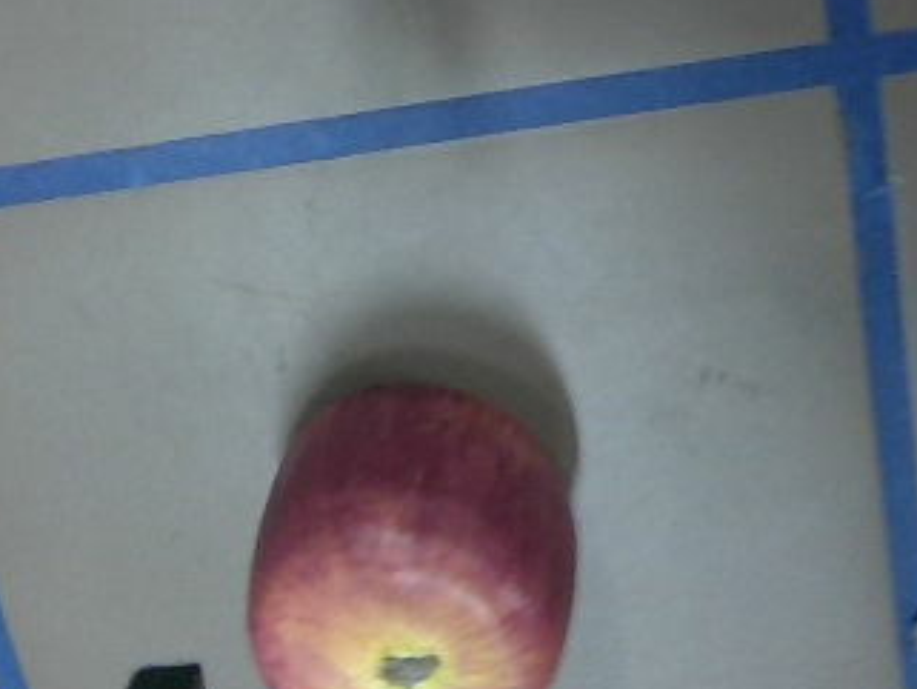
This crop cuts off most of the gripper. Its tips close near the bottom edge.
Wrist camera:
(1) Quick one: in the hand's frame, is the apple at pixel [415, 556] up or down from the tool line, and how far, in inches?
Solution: 1.0 in down
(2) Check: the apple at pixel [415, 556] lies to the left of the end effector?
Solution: yes
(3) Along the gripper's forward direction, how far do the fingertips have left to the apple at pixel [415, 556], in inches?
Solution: 4.3 in
